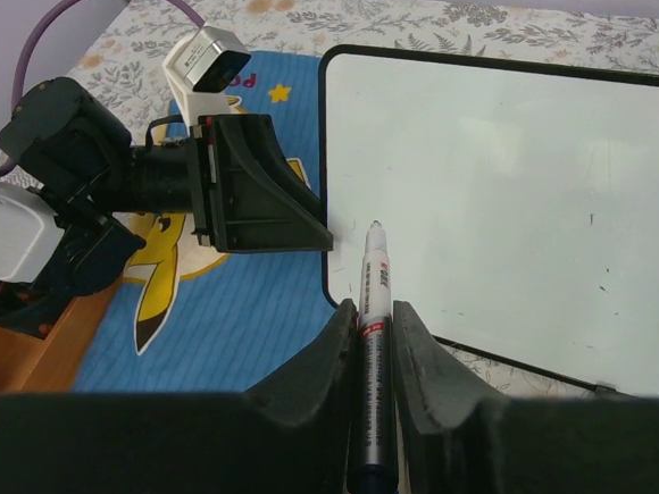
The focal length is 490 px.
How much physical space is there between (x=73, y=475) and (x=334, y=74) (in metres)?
0.327

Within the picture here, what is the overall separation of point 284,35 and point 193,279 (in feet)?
1.208

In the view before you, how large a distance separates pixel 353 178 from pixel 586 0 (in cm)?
41.0

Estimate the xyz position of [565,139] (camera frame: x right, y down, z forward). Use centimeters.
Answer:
(13.7, -6.3, 27.3)

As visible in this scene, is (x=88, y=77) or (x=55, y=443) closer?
(x=55, y=443)

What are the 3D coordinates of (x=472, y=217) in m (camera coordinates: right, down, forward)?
(0.096, -0.020, 0.324)

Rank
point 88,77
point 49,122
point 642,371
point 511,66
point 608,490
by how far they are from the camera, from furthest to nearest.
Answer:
point 88,77 → point 49,122 → point 642,371 → point 511,66 → point 608,490

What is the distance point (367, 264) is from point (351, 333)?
0.187 feet

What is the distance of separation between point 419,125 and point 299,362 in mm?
250

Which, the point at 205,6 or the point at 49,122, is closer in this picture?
the point at 49,122

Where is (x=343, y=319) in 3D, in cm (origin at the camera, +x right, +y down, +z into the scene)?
(0.4, 1.9, 12.5)

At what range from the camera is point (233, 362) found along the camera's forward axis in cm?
43.1

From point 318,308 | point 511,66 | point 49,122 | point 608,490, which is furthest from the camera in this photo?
point 318,308

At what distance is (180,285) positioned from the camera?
19.20 inches

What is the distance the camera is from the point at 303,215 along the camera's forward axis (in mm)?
366

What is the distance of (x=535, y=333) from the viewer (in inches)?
13.18

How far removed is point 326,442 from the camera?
0.063 metres

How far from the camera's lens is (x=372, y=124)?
33.3 centimetres

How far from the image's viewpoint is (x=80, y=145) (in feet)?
1.159

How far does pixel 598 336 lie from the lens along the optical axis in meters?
0.312

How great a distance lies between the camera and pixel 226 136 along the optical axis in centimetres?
35.6

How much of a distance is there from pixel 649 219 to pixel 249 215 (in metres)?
0.266

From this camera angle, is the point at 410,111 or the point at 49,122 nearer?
the point at 410,111
